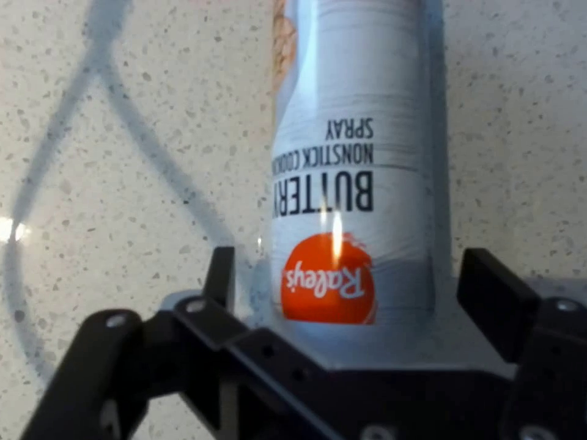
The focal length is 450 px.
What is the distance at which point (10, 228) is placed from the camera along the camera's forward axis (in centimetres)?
17.4

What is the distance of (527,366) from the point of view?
92mm

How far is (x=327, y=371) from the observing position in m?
0.088

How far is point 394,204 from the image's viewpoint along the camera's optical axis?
0.481 ft

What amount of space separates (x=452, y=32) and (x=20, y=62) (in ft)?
0.637

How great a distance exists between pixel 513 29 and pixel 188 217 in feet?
0.586

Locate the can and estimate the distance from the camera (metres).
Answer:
(351,134), 0.147 metres

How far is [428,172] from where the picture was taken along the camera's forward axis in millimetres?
157

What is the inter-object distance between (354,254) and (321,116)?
4.6 cm

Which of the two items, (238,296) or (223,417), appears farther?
(238,296)

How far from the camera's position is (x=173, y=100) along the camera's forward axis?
19.0 centimetres

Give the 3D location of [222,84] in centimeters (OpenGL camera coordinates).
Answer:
(-3.1, 5.9, -19.4)

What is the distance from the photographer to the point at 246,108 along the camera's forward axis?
0.638ft

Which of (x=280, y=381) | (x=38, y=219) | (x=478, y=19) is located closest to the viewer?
(x=280, y=381)

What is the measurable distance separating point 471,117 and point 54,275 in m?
0.196

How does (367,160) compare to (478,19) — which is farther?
(478,19)

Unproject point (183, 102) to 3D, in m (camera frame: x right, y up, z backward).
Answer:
(-0.047, 0.050, -0.190)

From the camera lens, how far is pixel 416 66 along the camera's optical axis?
155 millimetres
